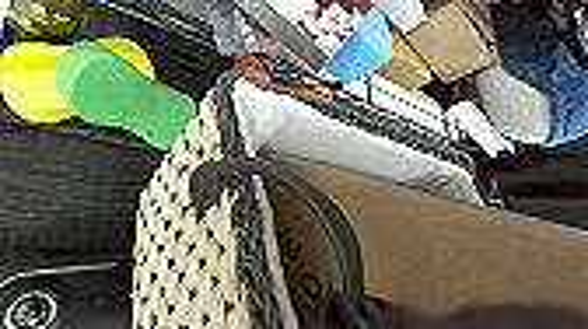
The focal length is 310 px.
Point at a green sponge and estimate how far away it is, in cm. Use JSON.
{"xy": [113, 99], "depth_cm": 48.2}
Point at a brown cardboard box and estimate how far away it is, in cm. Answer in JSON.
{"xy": [453, 40], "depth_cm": 48.0}
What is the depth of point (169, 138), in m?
0.57
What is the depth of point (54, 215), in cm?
64.8
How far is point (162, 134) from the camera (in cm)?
56.6
